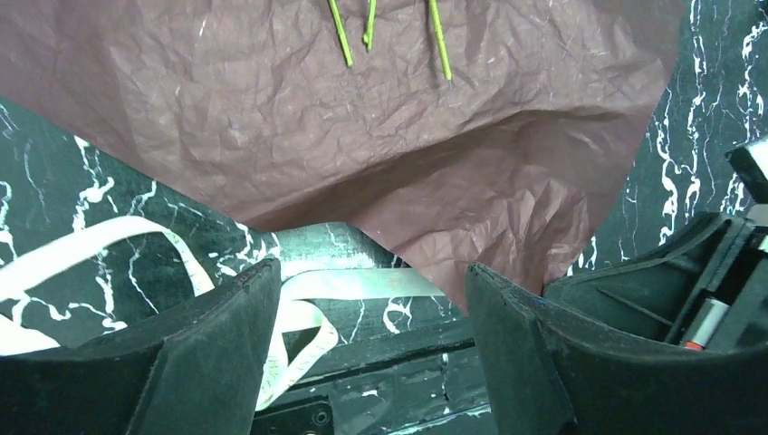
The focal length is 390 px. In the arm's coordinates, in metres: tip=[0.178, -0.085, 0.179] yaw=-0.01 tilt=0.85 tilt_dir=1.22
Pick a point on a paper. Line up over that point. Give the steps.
Paper: at (470, 167)
Where the gripper would land: (297, 227)
Gap right in the image ≈ 0.148 m
Gap up in the image ≈ 0.048 m
Image right, in the arm's axes = (cos(yaw), sin(yaw)) = (cos(-0.01), sin(-0.01)) = (1.000, -0.010)
Image up, in the arm's axes = (-sin(yaw), cos(yaw)) = (0.010, 1.000)
Move = gap right × image right + gap up × image up = 0.148 × (1.000, -0.010) + 0.048 × (0.010, 1.000) = (0.148, 0.047) m
Goal = tip + move = (0.178, -0.085) + (0.148, 0.047) = (0.326, -0.038) m
Distance to move = √(0.148² + 0.047²) = 0.155 m
Already lined up (within 0.02 m)? 0.155 ≥ 0.02, so no
